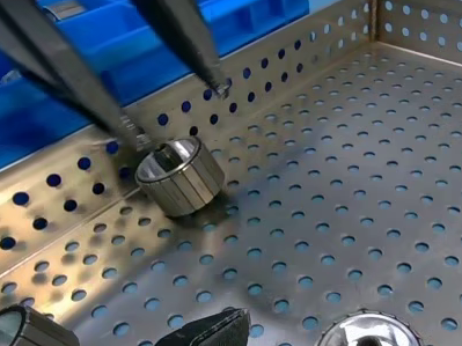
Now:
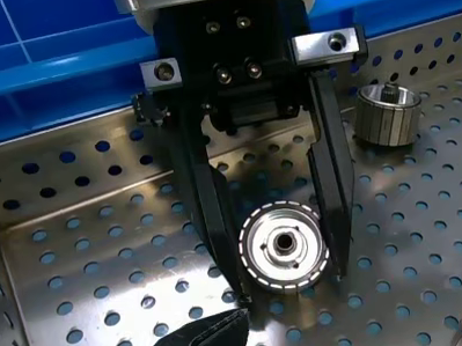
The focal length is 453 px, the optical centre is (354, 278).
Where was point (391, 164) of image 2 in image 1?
[213, 220]
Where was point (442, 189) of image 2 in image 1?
[274, 227]
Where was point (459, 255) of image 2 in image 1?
[306, 291]
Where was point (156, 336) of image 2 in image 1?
out of view
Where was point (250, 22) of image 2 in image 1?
out of view
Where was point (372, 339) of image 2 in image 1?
out of view
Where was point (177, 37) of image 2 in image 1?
out of view
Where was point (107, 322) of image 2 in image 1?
out of view
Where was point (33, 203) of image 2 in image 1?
out of view
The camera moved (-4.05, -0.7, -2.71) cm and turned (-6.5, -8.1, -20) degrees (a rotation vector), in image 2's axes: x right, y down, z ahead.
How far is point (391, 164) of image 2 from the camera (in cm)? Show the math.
Same point in image 1: (213, 220)
Lens distortion: small
Corrected for the turn = (213, 220) rotated by (6.5, 8.1, 20) degrees = (314, 136)
Disparity in x = 314 − 391 = -77 px
Pixels from centre = 314 − 354 = -40 px
Depth = (focal length × move right − pixels from centre × move ahead) / disparity = (453 × (-4.05) − (-40) × (-2.71)) / (-77) = (-1834.65 − 108.4) / (-77) = -1943.05 / (-77) = 25.2 cm
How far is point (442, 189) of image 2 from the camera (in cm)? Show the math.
Same point in image 1: (274, 227)
Lens distortion: small
Corrected for the turn = (274, 227) rotated by (6.5, 8.1, 20) degrees = (368, 162)
Disparity in x = 368 − 442 = -74 px
Pixels from centre = 368 − 354 = 14 px
Depth = (focal length × move right − pixels from centre × move ahead) / disparity = (453 × (-4.05) − 14 × (-2.71)) / (-74) = (-1834.65 − (-37.94)) / (-74) = -1796.71 / (-74) = 24.3 cm
